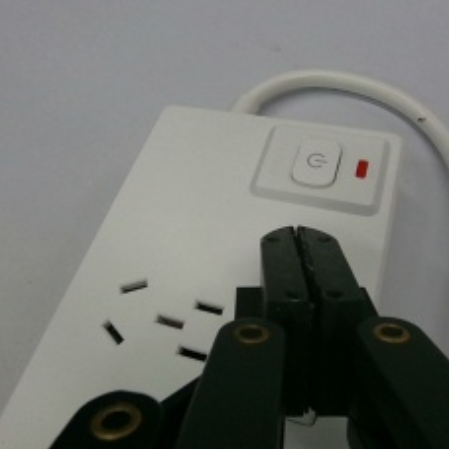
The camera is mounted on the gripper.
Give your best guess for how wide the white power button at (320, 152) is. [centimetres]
The width across the white power button at (320, 152) works out to 1.3 cm.
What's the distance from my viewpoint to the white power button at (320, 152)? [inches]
Measured from the camera, the white power button at (320, 152) is 5.2 in away.
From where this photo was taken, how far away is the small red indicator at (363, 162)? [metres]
The estimated depth of the small red indicator at (363, 162) from the camera is 0.129 m.
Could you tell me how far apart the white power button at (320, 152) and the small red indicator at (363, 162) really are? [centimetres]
The straight-line distance between the white power button at (320, 152) and the small red indicator at (363, 162) is 1.3 cm.
